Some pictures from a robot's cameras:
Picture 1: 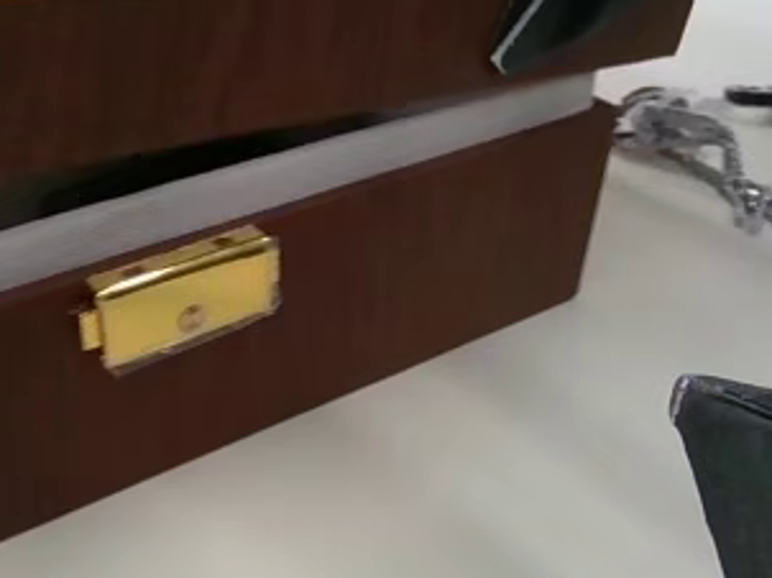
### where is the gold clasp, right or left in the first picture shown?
left

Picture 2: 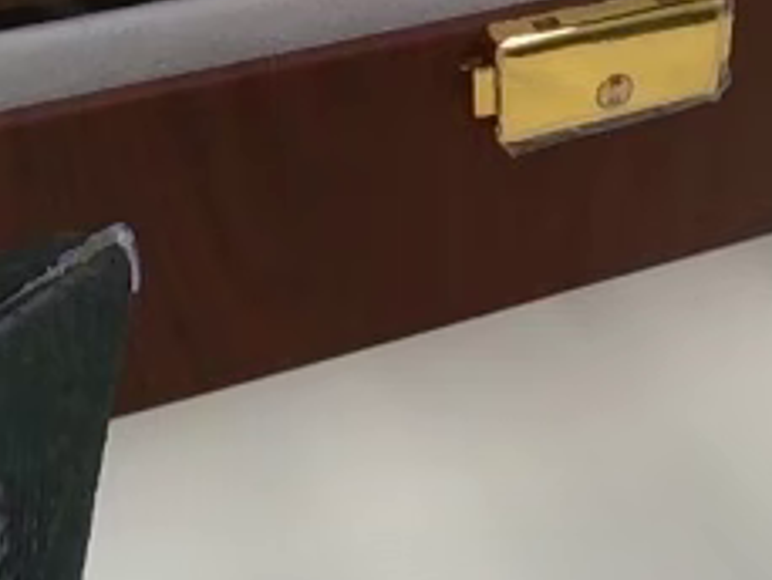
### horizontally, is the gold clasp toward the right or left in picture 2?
right

